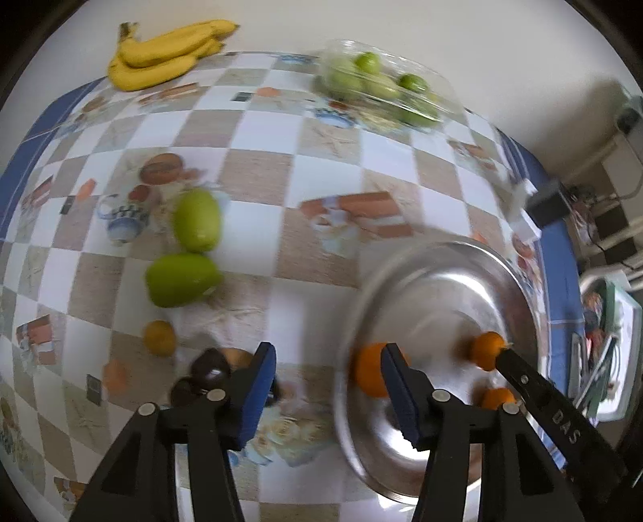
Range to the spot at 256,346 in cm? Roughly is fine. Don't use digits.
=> seventeen centimetres
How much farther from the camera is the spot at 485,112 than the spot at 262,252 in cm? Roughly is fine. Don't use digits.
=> fourteen centimetres
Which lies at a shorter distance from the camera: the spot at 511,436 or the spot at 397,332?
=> the spot at 511,436
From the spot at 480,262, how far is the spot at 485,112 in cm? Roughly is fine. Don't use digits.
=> thirty-eight centimetres
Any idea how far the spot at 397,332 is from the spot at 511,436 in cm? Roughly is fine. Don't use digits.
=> fourteen centimetres
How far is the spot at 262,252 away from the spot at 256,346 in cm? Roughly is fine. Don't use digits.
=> seven centimetres
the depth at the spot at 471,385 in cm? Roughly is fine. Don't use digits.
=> twenty centimetres
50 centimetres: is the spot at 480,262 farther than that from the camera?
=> nope
